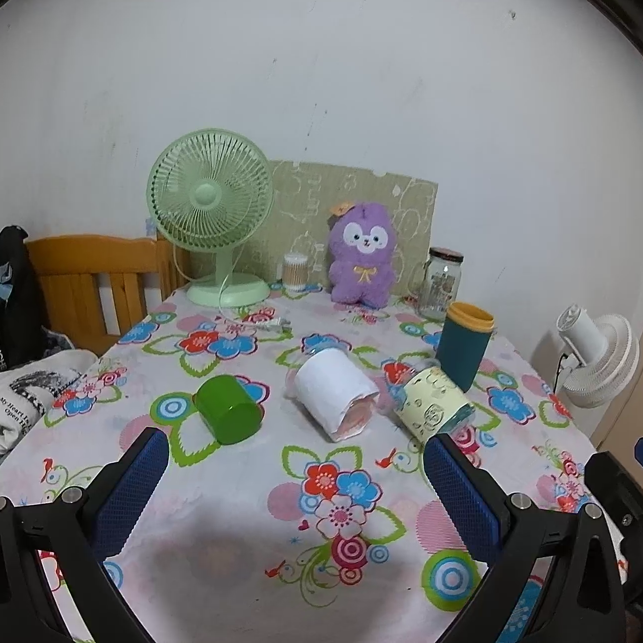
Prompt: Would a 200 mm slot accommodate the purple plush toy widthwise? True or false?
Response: True

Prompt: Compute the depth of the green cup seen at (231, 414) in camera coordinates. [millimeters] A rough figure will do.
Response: 262 mm

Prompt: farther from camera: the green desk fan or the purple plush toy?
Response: The purple plush toy

